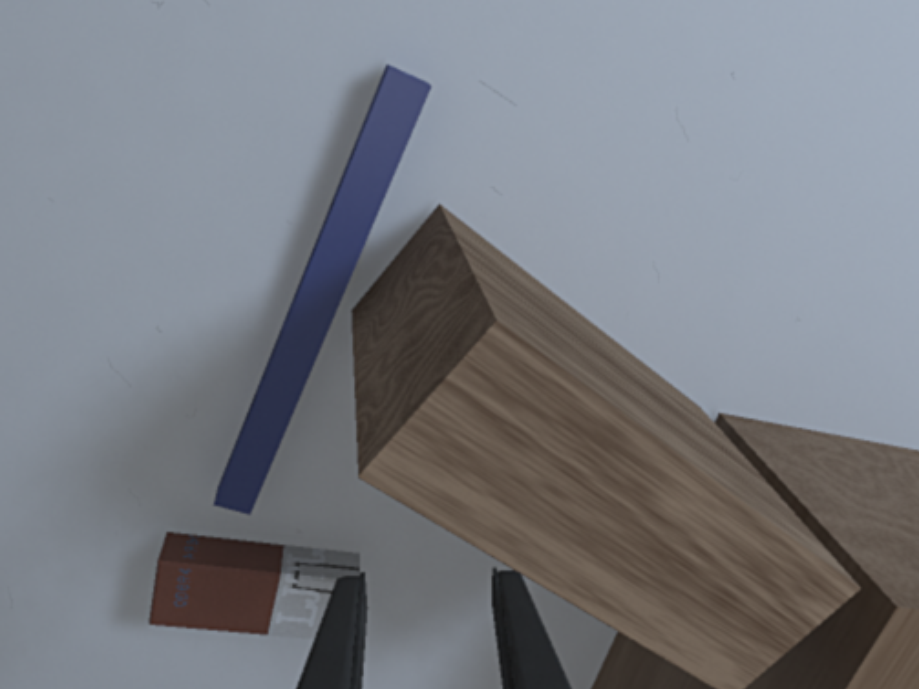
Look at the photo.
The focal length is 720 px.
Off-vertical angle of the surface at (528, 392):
90 degrees
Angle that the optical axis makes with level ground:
62 degrees
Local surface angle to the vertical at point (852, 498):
0 degrees
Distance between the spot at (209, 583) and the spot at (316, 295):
3.6in
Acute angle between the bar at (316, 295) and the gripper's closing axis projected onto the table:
65 degrees
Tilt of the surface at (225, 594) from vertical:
90 degrees
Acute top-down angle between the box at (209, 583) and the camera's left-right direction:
15 degrees
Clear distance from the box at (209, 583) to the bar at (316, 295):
0.6in
